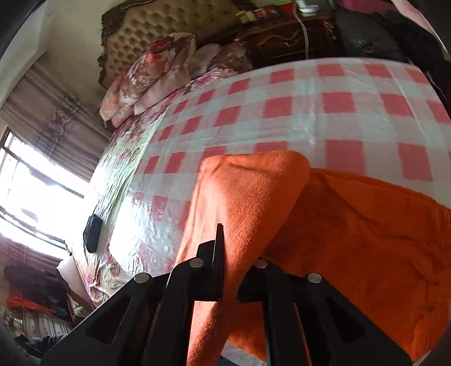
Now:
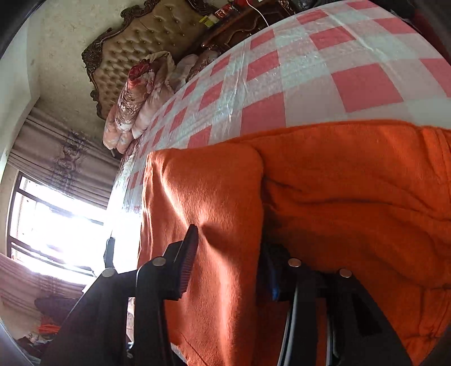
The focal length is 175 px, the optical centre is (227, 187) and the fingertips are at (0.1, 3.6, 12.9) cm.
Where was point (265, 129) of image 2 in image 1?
[356, 173]
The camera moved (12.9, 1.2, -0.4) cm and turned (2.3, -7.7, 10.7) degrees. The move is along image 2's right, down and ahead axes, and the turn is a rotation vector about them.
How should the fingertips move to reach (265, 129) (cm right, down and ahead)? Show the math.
In image 1: (356, 173)
Lens distortion: too large to triangulate
Depth ≈ 15.7 cm
Right of the camera ≈ 3.6 cm
Down from the camera ≈ -5.5 cm
Offset = (right, down, depth) - fingertips = (3.6, -5.5, 15.7) - (0.1, 3.6, 12.9) = (3.5, -9.1, 2.8) cm
Between the fingers? no
